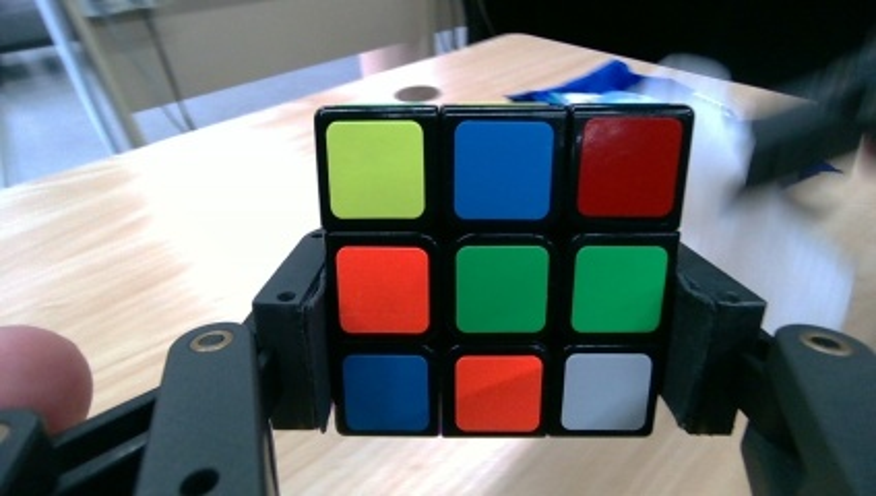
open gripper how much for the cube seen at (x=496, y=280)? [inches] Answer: 2.5 in
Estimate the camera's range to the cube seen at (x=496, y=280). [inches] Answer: 3.2 in
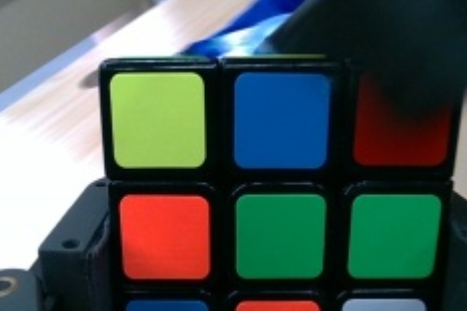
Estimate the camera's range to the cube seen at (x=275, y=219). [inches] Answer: 3.2 in
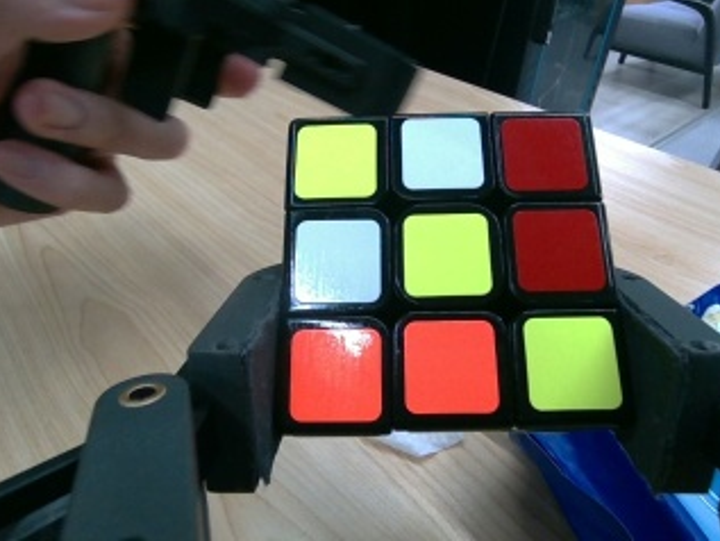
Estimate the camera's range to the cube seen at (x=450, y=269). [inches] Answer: 3.3 in
